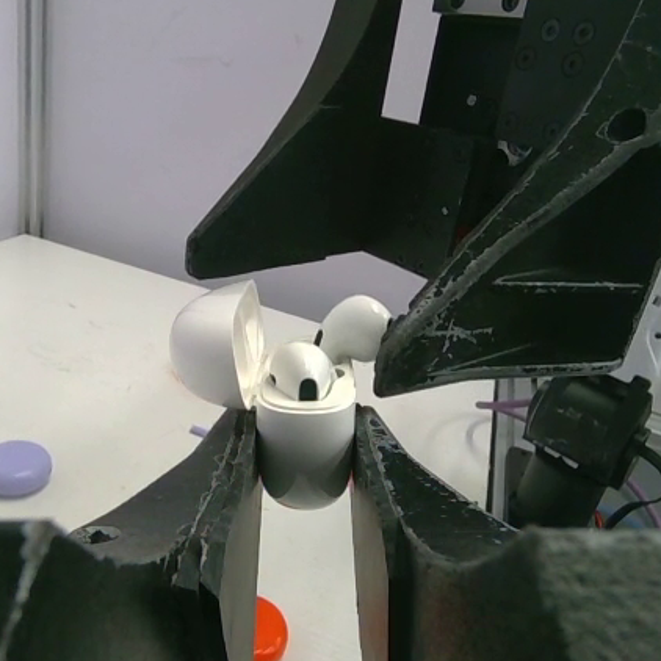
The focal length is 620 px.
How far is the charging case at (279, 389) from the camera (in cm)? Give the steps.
True size ≈ 4.9 cm
Opposite edges: (205, 294), (348, 476)
Size in pixels = √((348 - 205)² + (476 - 294)²) = 231 px
Depth = focal length × true size / size in pixels = 620 × 4.9 / 231 = 13.2 cm
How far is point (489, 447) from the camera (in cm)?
62.5
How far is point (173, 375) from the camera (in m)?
0.626
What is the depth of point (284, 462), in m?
0.124
